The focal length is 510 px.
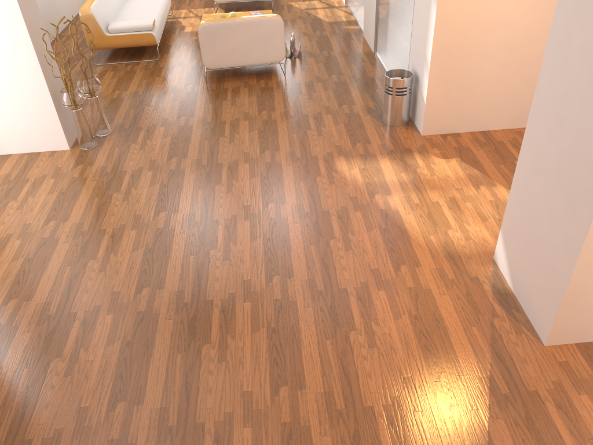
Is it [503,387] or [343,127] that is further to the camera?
[343,127]

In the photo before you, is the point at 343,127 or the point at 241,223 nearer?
the point at 241,223

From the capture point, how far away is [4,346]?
284 cm

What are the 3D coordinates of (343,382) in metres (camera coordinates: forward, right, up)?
(2.56, 0.23, -0.80)

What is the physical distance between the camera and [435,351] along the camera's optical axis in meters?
2.69

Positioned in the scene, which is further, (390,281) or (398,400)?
(390,281)

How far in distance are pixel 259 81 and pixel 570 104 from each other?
3926 mm

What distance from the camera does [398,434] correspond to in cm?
233

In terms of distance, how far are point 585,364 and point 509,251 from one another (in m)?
0.72

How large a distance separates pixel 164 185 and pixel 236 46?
2.16 metres

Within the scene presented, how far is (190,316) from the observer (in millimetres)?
2958

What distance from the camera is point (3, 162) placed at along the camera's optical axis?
177 inches

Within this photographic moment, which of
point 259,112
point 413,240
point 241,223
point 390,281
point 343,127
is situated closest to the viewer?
point 390,281

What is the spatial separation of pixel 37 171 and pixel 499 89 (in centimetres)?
397

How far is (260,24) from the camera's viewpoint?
5.40 metres

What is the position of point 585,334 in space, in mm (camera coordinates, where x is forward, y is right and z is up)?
(2650, 1490, -575)

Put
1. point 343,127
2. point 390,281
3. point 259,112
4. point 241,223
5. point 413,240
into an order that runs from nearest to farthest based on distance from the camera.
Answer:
1. point 390,281
2. point 413,240
3. point 241,223
4. point 343,127
5. point 259,112

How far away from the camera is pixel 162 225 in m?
3.66

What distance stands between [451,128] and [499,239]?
1.69m

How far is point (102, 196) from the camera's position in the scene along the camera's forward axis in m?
4.00

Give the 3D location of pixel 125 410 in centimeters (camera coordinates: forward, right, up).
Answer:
(249, -83, -91)

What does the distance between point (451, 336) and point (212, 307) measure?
135cm

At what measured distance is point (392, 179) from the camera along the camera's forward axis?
4.00 meters
